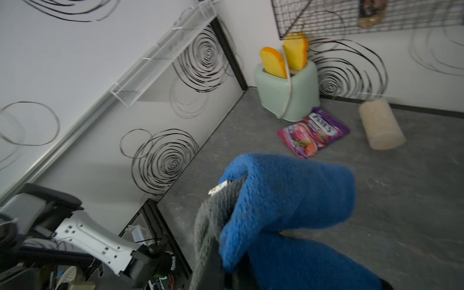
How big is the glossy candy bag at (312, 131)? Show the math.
Real size ≈ 16.5 cm
Edges: (289, 147), (334, 118)
Size in pixels = √((334 − 289)² + (147 − 118)²) = 54 px
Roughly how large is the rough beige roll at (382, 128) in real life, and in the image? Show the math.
Real size ≈ 12.9 cm
Edges: (374, 100), (389, 149)
Size in pixels = √((389 − 374)² + (149 − 100)²) = 51 px
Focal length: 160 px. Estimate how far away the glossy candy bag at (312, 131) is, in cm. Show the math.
Distance = focal length × real size / size in pixels = 160 × 16.5 / 54 = 48.9 cm
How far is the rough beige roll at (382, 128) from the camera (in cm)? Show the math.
Distance = focal length × real size / size in pixels = 160 × 12.9 / 51 = 40.5 cm
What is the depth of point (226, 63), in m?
0.812
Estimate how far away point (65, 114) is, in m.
0.492
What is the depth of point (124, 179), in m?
0.665
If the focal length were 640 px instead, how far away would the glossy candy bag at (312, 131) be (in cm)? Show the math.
Distance = focal length × real size / size in pixels = 640 × 16.5 / 54 = 195.6 cm
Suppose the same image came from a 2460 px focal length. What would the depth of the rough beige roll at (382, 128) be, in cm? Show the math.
Distance = focal length × real size / size in pixels = 2460 × 12.9 / 51 = 622.2 cm
